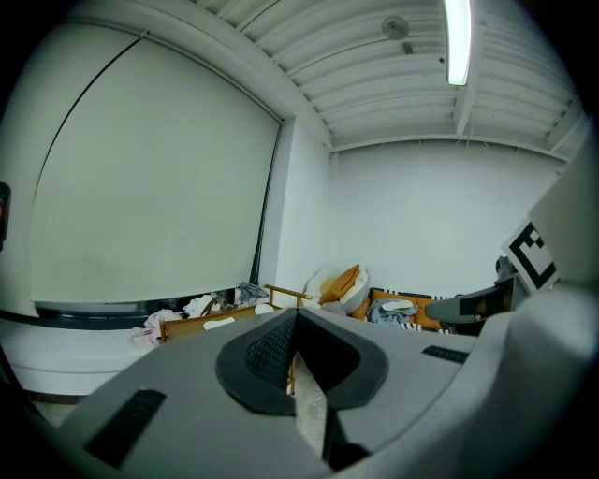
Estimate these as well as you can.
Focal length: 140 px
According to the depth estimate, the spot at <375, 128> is 1533 millimetres from the camera.
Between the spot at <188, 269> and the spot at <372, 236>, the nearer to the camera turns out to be the spot at <188, 269>.
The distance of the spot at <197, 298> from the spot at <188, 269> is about 222 millimetres.
